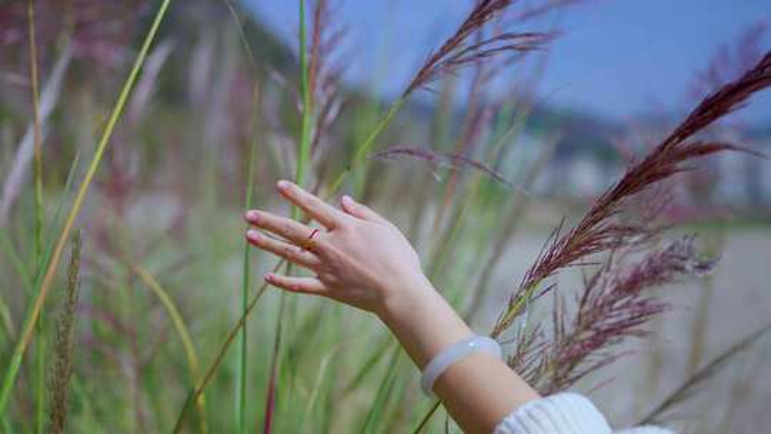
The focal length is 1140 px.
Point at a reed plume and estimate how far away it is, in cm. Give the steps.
Pixel: (613, 310)
Edges: (534, 383), (693, 237)
Span in the image = √((693 - 534)² + (383 - 237)²) = 216 px
Physical span ≈ 19.8 cm
Distance = focal length · physical span / span in the image = 1140 · 19.8 / 216 = 104.5 cm
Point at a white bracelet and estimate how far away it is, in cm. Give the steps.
Pixel: (454, 357)
Edges: (420, 379), (493, 339)
Span in the image = √((493 - 420)² + (379 - 339)²) = 83 px
Physical span ≈ 6.7 cm
Distance = focal length · physical span / span in the image = 1140 · 6.7 / 83 = 92.0 cm
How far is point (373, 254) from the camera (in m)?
0.937
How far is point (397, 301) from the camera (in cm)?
93.9
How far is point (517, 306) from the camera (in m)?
0.962
